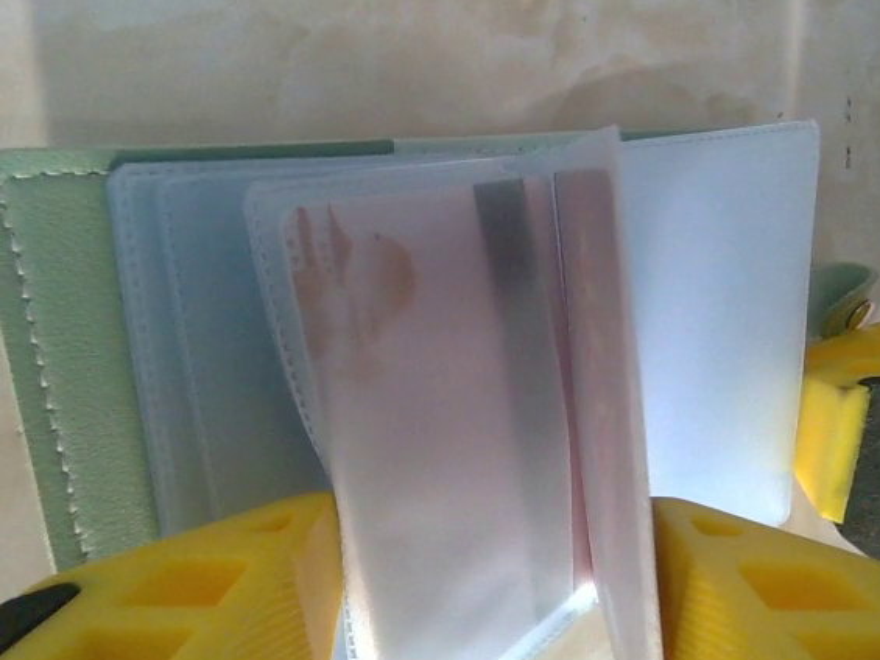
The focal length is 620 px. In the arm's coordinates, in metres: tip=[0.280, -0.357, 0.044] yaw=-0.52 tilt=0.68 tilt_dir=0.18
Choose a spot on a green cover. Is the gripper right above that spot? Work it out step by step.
Green cover: at (63, 375)
Going straight down, the gripper lands at: (456, 501)
Offset right in the image ≈ -0.056 m
Offset up in the image ≈ 0.023 m
Image right, in the arm's axes = (cos(yaw), sin(yaw)) = (cos(-0.52), sin(-0.52)) = (0.868, -0.497)
Image up, in the arm's axes = (-sin(yaw), cos(yaw)) = (0.497, 0.868)
Move = offset right × image right + offset up × image up = -0.056 × (0.868, -0.497) + 0.023 × (0.497, 0.868) = (-0.037, 0.048) m
Goal = tip + move = (0.280, -0.357) + (-0.037, 0.048) = (0.243, -0.309) m
Distance to move = √((-0.037)² + 0.048²) = 0.061 m
Lined up (within 0.02 m)? 0.061 ≥ 0.02, so no
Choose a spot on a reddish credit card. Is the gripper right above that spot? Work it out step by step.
Reddish credit card: at (413, 375)
Going straight down, the gripper lands at: (456, 501)
Offset right in the image ≈ -0.008 m
Offset up in the image ≈ 0.023 m
Image right, in the arm's axes = (cos(yaw), sin(yaw)) = (cos(-0.52), sin(-0.52)) = (0.868, -0.497)
Image up, in the arm's axes = (-sin(yaw), cos(yaw)) = (0.497, 0.868)
Move = offset right × image right + offset up × image up = -0.008 × (0.868, -0.497) + 0.023 × (0.497, 0.868) = (0.004, 0.024) m
Goal = tip + move = (0.280, -0.357) + (0.004, 0.024) = (0.284, -0.333) m
Distance to move = √(0.004² + 0.024²) = 0.024 m
Lined up (within 0.02 m)? 0.024 ≥ 0.02, so no
